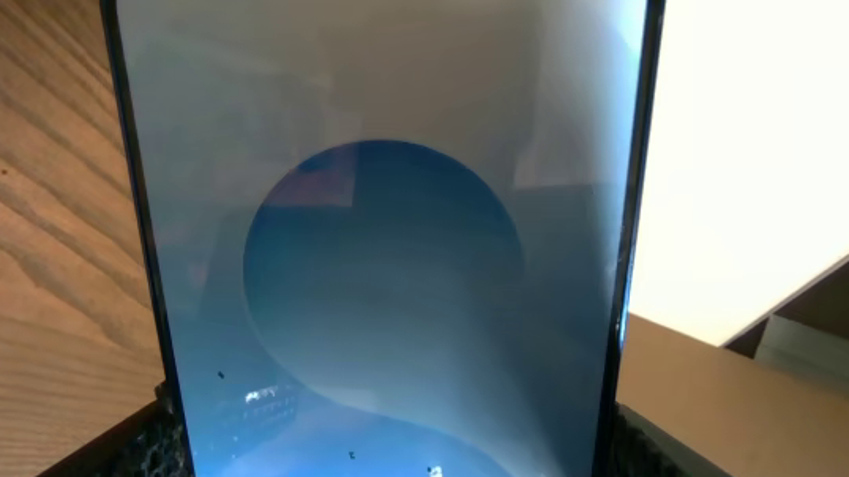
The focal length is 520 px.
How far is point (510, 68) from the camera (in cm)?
6.8
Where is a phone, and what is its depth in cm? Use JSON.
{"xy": [384, 117], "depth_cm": 7.0}
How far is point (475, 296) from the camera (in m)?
0.08
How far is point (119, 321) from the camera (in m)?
0.23
